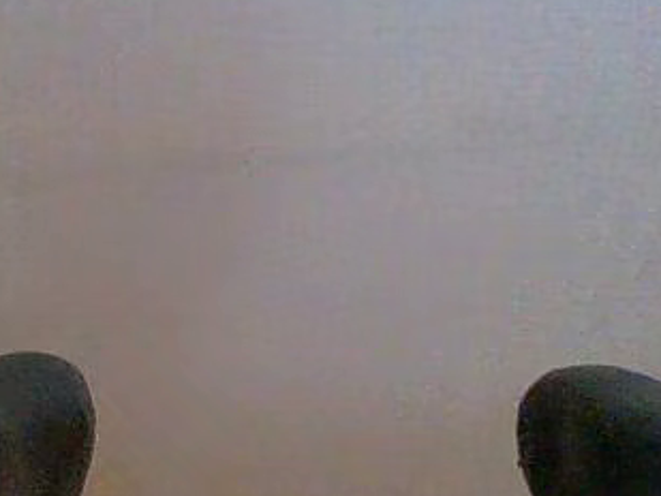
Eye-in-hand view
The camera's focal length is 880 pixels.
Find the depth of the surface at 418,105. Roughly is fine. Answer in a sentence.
It's about 35 centimetres away.
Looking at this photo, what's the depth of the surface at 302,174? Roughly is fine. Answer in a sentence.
Its depth is about 36 centimetres.
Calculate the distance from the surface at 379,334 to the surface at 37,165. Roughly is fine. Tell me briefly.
Roughly 17 centimetres.
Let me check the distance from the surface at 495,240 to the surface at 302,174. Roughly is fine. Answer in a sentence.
My estimate is 9 centimetres.
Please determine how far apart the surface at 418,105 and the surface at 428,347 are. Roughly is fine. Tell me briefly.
About 12 centimetres, straight-line.
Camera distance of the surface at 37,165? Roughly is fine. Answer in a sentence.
The surface at 37,165 sits about 33 centimetres away.
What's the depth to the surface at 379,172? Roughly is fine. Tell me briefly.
Approximately 36 centimetres.
